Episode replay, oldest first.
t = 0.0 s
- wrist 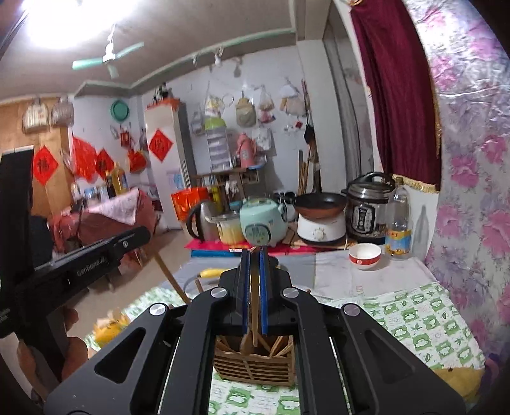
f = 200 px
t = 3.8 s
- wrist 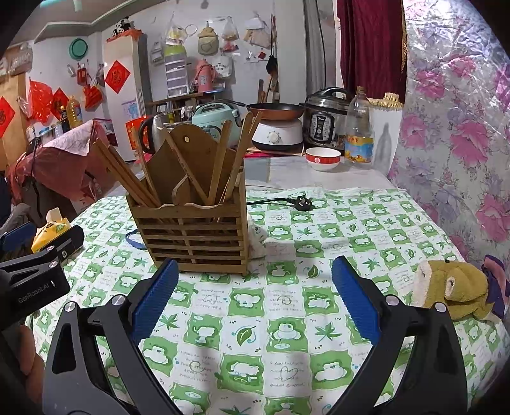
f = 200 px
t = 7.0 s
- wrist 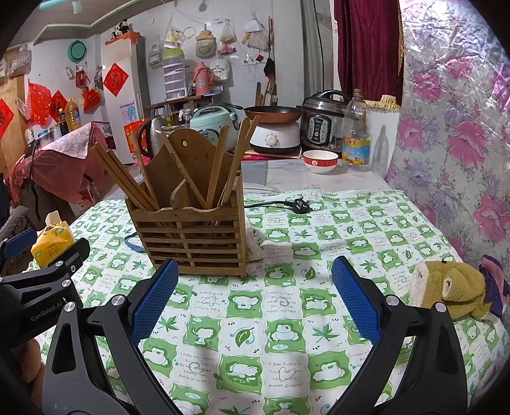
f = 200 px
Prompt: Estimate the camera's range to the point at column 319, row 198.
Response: Approximately 0.45 meters.

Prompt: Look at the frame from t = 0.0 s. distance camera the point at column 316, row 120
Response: 1.95 meters or so.

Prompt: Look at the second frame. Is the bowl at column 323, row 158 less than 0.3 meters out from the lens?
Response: no

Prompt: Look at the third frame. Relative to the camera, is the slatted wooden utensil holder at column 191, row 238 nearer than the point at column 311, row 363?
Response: no

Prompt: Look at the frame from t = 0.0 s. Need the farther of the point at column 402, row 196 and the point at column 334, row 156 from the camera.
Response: That's the point at column 334, row 156.

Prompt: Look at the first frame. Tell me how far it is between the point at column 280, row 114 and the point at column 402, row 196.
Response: Roughly 1.95 meters in a straight line.

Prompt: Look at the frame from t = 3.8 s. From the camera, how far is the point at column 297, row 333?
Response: That's 0.18 meters.

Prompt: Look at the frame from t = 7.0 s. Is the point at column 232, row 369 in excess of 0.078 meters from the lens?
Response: yes

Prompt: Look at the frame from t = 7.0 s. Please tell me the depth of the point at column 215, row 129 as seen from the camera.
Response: Approximately 0.75 meters.

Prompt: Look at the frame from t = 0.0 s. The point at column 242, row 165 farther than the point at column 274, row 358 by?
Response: The point at column 242, row 165 is 1.88 meters farther back.

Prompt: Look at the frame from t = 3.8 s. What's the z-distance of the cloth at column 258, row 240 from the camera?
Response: The camera is 0.33 meters from the cloth at column 258, row 240.

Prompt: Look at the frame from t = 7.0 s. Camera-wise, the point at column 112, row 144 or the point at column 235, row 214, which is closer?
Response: The point at column 235, row 214 is closer to the camera.

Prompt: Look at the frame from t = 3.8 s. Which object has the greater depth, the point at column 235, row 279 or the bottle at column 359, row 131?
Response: Looks like the bottle at column 359, row 131.

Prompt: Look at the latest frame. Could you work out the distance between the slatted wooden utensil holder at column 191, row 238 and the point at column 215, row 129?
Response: Roughly 0.63 meters in a straight line.

